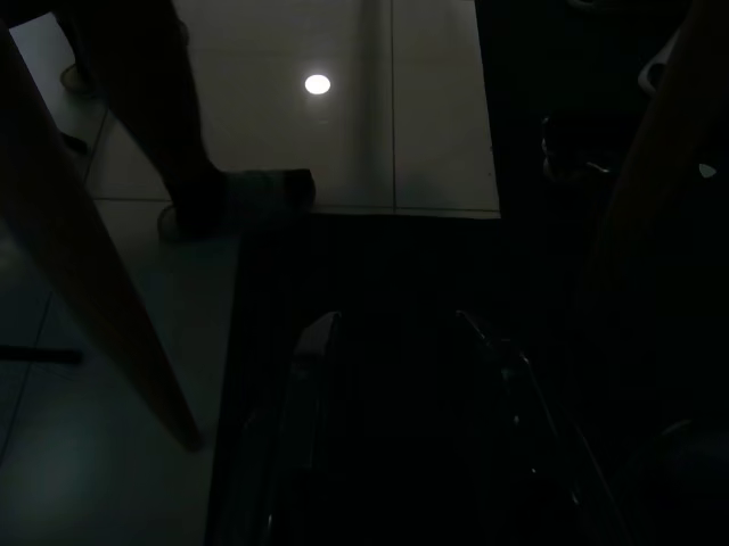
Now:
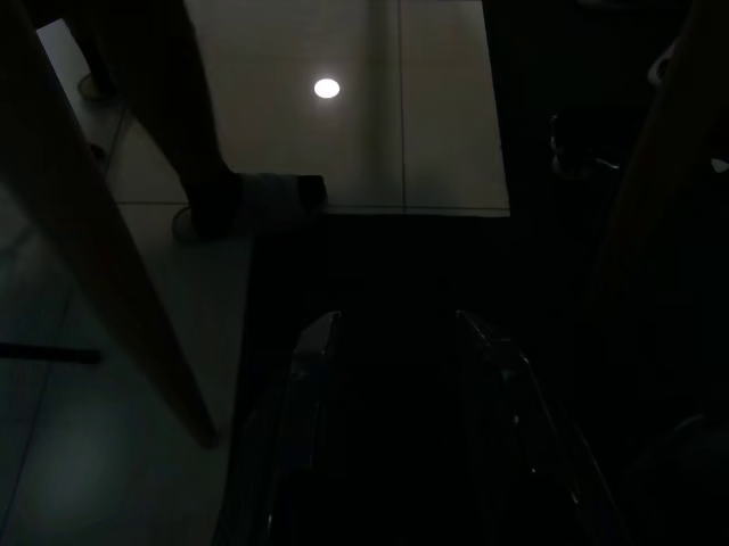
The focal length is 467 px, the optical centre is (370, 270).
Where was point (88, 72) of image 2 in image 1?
[73, 62]
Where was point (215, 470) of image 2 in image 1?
[199, 473]
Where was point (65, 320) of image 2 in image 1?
[45, 319]
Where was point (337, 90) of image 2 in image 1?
[328, 86]
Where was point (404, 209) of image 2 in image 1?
[394, 210]
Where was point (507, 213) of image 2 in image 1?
[498, 215]
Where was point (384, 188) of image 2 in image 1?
[374, 187]
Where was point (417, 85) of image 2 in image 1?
[409, 84]
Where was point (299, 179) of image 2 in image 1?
[287, 177]
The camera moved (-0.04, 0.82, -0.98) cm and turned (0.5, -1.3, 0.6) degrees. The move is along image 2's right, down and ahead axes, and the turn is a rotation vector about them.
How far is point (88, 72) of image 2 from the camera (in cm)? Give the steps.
Same point in image 1: (73, 62)
Lens distortion: small
Without the rotation = (73, 62) rotated by (-0.5, 1.3, -0.6) degrees = (87, 73)
Shift in x = 87 - 88 = -1 px, too small to triangulate
Depth: about 101.9 cm
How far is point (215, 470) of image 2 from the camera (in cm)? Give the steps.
Same point in image 1: (199, 473)
Lens distortion: small
Without the rotation = (199, 473) rotated by (-0.5, 1.3, -0.6) degrees = (212, 478)
Shift in y = 478 - 470 = 8 px, too small to triangulate
Depth: about 70.3 cm
